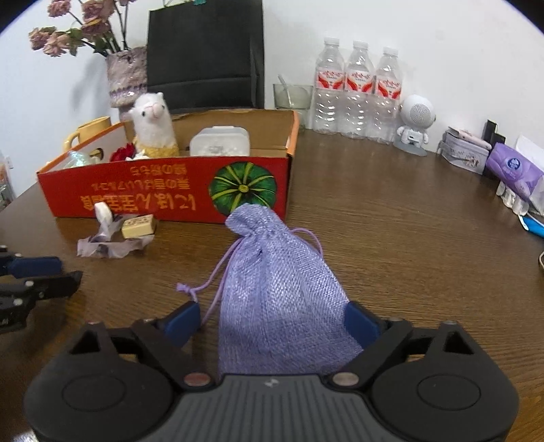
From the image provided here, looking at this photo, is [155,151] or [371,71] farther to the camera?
[371,71]

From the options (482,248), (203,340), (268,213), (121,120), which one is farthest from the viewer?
(121,120)

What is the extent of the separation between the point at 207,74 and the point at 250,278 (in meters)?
0.461

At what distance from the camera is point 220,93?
1.432 feet

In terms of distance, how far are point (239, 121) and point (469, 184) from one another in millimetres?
444

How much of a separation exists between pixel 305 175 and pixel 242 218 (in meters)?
0.170

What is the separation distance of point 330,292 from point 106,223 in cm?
22.4

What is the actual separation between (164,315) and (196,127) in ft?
1.128

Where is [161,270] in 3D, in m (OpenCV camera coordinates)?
(-0.091, 0.020, 0.192)

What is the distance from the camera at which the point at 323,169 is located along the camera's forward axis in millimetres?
351

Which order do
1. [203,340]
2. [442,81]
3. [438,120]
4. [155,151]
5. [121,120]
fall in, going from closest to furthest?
[203,340]
[155,151]
[442,81]
[438,120]
[121,120]

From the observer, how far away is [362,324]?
0.110 meters

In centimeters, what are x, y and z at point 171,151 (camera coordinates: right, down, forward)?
(-14.3, -13.3, 32.0)

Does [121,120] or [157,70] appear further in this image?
[121,120]

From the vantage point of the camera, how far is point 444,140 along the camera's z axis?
47.1cm

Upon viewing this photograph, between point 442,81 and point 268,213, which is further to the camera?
point 442,81

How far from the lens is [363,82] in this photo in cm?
41.5

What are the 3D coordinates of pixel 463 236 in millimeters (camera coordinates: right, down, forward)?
(226, -11, 239)

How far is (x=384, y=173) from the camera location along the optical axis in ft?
1.180

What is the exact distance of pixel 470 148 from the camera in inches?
16.02

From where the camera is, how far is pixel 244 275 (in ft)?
0.528

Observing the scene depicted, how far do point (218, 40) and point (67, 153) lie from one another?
1.131 ft

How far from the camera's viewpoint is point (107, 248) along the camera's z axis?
0.199m
